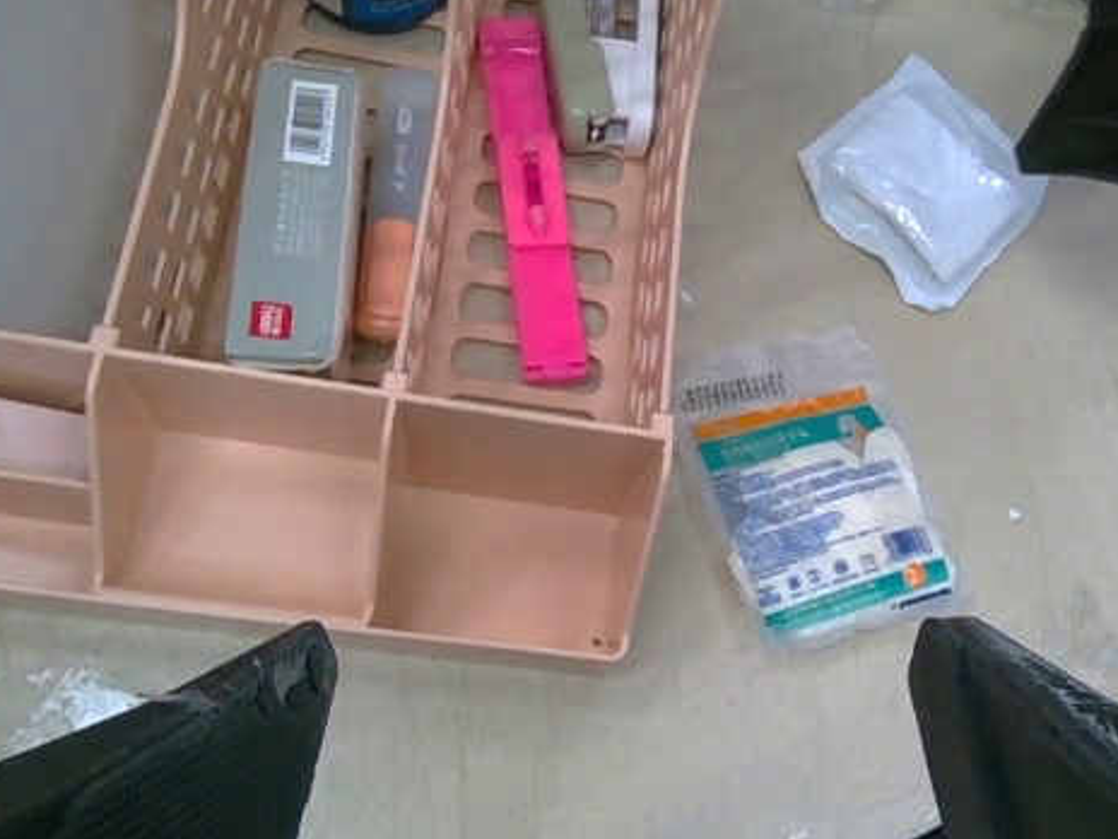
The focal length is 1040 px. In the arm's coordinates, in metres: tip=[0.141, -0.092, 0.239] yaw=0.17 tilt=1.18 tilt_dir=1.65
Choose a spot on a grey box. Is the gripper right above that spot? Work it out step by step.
Grey box: pixel (302, 172)
Where the gripper would land: (529, 755)
Gap right in the image ≈ -0.090 m
Gap up in the image ≈ 0.181 m
Image right, in the arm's axes = (cos(yaw), sin(yaw)) = (cos(0.17), sin(0.17)) = (0.986, 0.169)
Image up, in the arm's axes = (-sin(yaw), cos(yaw)) = (-0.169, 0.986)
Move = gap right * image right + gap up * image up = -0.090 * (0.986, 0.169) + 0.181 * (-0.169, 0.986) = (-0.119, 0.163) m
Target = tip + move = (0.141, -0.092) + (-0.119, 0.163) = (0.022, 0.071) m
Distance to move = sqrt((-0.119)^2 + 0.163^2) = 0.202 m
Lined up (within 0.02 m)? 0.202 >= 0.02, so no
